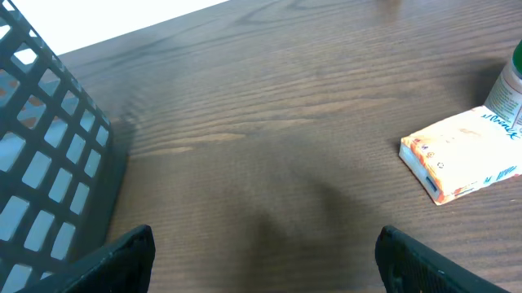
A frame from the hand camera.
How far would my fingertips travel in a straight line to get to the grey basket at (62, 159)? Answer in centimeters. Roughly is fine.
It measures 20 centimetres.
